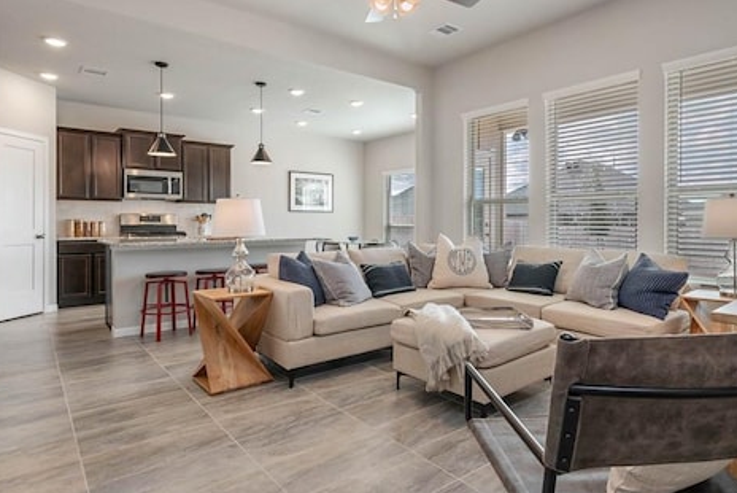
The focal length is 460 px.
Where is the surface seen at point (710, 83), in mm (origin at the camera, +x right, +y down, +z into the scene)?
(2764, -1315, 3531)

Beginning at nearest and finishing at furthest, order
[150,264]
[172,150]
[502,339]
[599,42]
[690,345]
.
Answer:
[690,345] < [502,339] < [599,42] < [150,264] < [172,150]

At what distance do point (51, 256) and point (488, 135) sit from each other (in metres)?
6.00

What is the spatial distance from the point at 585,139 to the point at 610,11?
1.17 metres

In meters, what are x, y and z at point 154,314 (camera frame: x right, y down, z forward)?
(-2.23, 0.70, 4.93)

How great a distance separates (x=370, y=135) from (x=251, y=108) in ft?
9.66

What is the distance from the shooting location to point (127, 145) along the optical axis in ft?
23.6

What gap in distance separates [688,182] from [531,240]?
63.1 inches

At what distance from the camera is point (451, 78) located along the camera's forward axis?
18.9ft

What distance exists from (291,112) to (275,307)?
489 cm

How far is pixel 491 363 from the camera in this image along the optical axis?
2719 mm

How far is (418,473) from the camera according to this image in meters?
2.18

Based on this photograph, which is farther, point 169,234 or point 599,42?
point 169,234

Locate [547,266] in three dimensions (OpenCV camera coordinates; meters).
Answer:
(1.68, 0.18, 4.23)

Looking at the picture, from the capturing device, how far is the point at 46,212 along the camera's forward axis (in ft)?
20.7

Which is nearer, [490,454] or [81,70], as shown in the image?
[490,454]

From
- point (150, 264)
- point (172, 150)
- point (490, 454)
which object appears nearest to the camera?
point (490, 454)

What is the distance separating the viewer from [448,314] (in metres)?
2.90

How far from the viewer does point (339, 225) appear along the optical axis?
9.98m

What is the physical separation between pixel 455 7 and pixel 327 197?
5.91m

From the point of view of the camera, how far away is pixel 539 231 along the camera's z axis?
4.86 metres

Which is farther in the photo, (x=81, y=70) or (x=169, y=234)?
(x=169, y=234)
